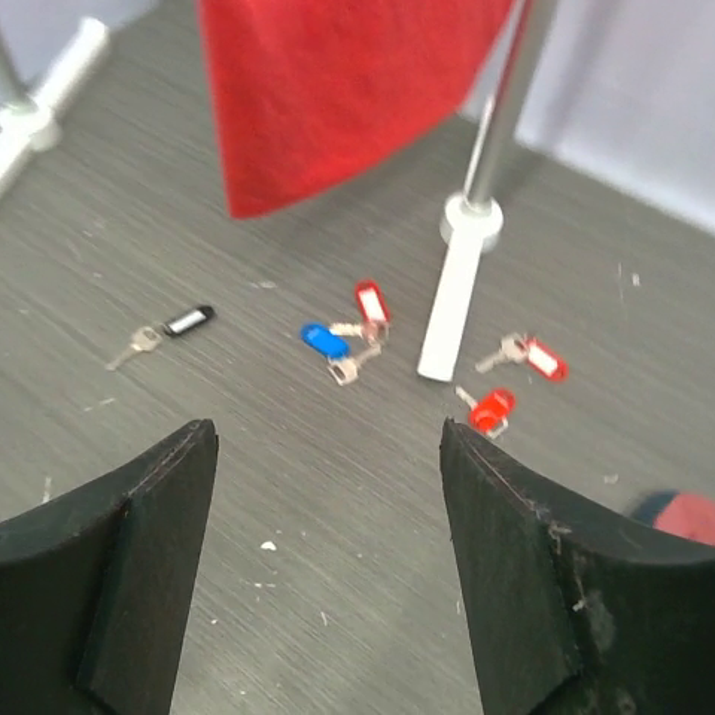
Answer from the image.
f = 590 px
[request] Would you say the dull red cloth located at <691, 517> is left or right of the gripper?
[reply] Right.
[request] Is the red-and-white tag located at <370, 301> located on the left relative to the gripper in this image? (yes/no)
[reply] no
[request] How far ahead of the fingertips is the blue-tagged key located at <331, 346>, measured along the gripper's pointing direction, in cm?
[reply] That'd be 25.8 centimetres.
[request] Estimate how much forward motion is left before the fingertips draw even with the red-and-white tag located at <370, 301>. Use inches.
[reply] Close to 11.9 inches.
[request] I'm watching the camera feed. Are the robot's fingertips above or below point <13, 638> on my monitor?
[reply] In the image, the robot's fingertips are above point <13, 638>.
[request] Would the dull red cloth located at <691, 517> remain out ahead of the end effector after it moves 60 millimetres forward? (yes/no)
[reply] yes
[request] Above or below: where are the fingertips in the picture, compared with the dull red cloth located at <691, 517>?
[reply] In the picture, the fingertips are above the dull red cloth located at <691, 517>.
